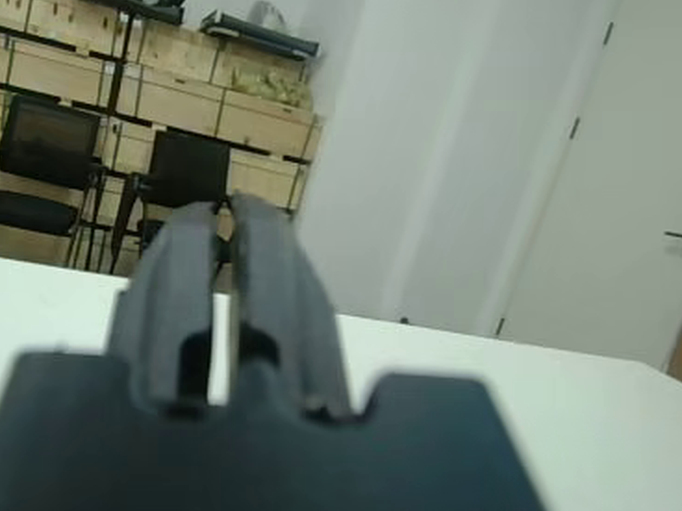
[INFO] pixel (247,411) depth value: 6 cm
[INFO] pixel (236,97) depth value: 283 cm
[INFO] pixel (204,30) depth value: 280 cm
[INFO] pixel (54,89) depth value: 262 cm
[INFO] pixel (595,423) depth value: 63 cm
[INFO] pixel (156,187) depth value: 260 cm
